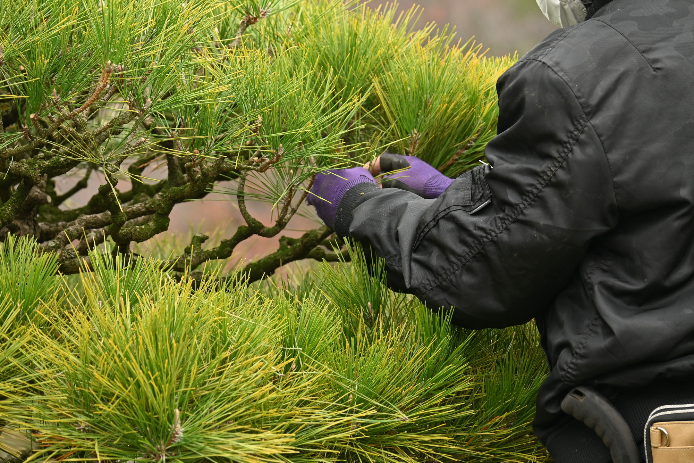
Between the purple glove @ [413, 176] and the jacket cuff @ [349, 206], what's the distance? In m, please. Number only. 0.15
